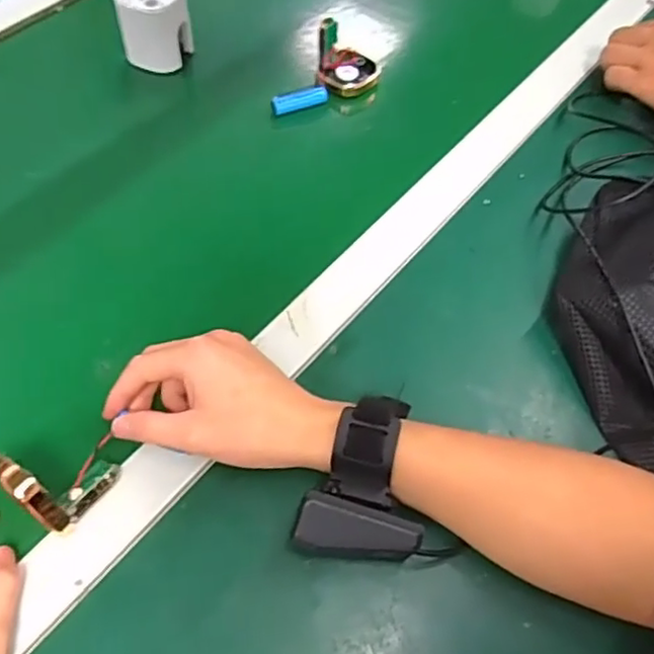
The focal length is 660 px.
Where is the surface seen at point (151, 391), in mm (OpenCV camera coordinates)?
(-111, 40, 420)

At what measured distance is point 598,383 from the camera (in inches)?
17.65

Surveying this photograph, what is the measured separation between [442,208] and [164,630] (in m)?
0.37

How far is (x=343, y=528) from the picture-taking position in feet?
1.21

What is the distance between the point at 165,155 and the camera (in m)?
0.57

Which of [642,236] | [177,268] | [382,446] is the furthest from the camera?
[177,268]

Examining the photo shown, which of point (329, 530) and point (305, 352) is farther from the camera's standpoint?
point (305, 352)

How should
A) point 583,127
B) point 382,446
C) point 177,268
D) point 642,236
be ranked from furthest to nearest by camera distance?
point 583,127, point 177,268, point 642,236, point 382,446

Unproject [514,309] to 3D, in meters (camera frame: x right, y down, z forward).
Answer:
(0.145, -0.014, 0.502)

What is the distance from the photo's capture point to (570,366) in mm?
464

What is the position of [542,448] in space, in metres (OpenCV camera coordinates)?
(0.126, 0.071, 0.383)

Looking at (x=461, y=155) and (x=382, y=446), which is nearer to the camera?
(x=382, y=446)

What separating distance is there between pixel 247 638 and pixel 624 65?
1.841 feet

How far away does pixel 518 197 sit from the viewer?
1.807 ft

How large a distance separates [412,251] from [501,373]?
0.383ft

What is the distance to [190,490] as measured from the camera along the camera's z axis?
40.1 centimetres

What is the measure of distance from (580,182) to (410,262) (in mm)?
173

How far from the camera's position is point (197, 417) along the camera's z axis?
1.237 ft

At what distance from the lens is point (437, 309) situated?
49.4cm

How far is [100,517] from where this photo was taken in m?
0.39

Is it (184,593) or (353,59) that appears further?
(353,59)

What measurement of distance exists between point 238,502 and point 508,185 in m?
0.35

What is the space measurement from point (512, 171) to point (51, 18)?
478mm
